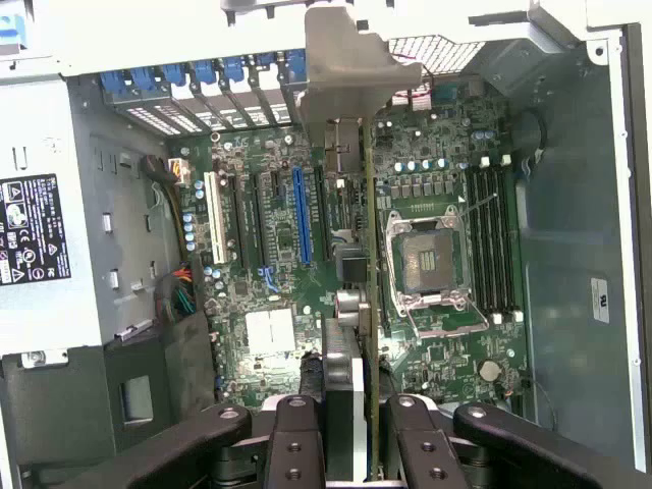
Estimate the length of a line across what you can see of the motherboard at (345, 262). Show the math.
Real span ≈ 31.7 cm
Edges: (196, 288), (518, 233)
Span in pixels = sqrt((518 - 196)^2 + (288 - 233)^2) = 327 px
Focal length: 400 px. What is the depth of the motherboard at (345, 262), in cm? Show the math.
Distance = focal length * real span / span in pixels = 400 * 31.7 / 327 = 38.8 cm
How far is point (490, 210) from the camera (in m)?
0.386
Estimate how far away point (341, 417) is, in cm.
11.4
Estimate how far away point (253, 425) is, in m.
0.103
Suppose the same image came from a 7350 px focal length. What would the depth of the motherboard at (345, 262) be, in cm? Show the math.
Distance = focal length * real span / span in pixels = 7350 * 31.7 / 327 = 712.5 cm
